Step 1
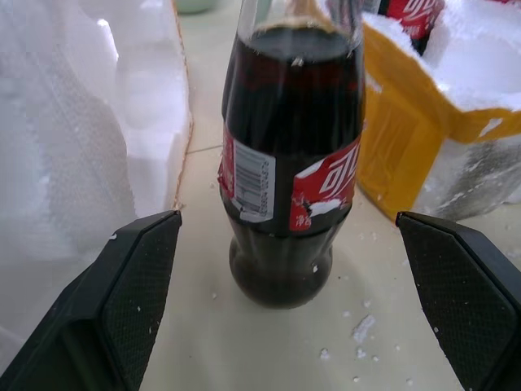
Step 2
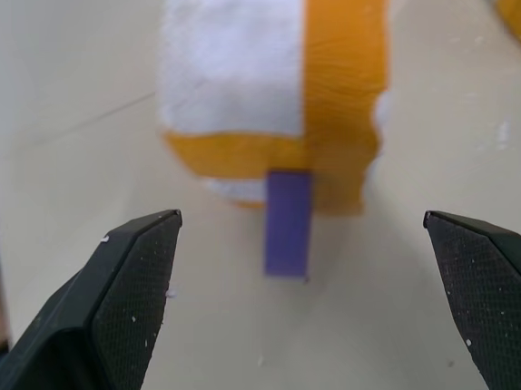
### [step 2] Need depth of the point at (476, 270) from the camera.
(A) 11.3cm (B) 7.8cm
B

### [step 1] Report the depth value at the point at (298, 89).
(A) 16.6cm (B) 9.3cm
B

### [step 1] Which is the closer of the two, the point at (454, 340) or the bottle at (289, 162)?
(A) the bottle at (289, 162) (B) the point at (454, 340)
B

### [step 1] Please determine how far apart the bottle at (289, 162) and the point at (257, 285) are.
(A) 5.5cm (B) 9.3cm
B

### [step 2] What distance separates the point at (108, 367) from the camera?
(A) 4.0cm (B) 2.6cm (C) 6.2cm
C

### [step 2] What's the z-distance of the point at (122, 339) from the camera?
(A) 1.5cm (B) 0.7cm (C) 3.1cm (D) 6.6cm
D

